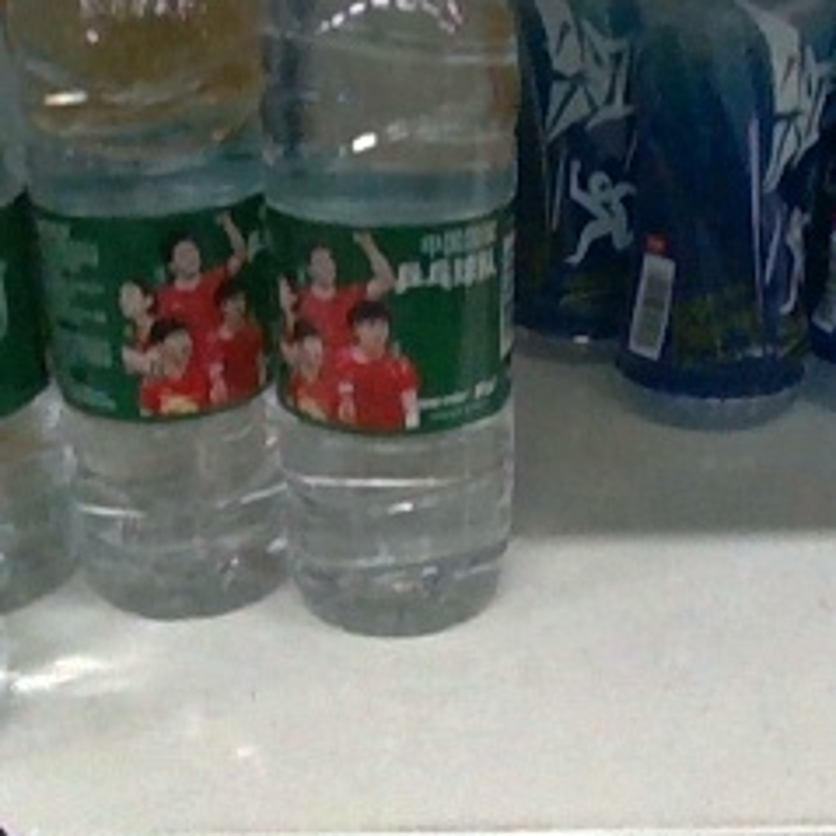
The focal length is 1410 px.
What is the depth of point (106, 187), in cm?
32.7
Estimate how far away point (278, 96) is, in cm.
32.3
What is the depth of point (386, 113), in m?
0.314
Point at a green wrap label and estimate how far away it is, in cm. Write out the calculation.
Pixel: (393, 313)
Edge pixels: (282, 322), (513, 319)
Apparent span = sqrt((513 - 282)^2 + (322 - 319)^2) = 231 px
Actual span: about 5.7 cm
Distance from the camera = focal length * actual span / apparent span = 1410 * 5.7 / 231 = 34.8 cm
